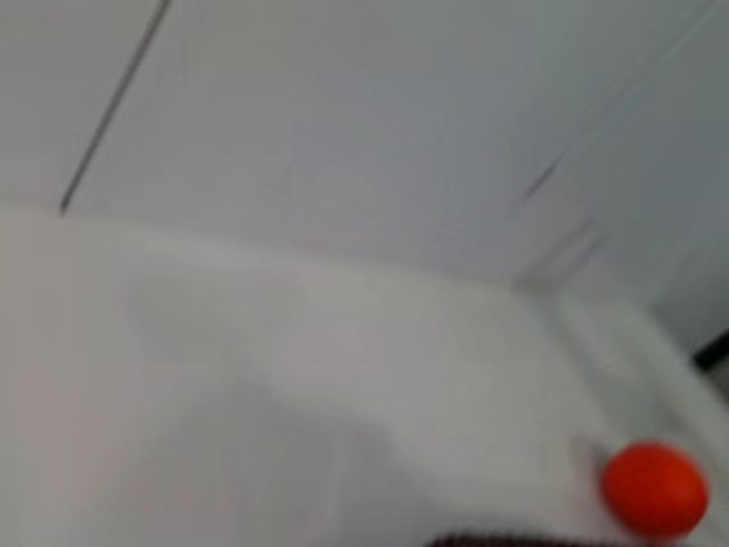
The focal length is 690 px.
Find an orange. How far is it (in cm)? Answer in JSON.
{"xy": [655, 491], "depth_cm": 54.3}
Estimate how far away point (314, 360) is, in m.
0.510
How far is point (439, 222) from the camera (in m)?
0.626
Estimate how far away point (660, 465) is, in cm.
55.5
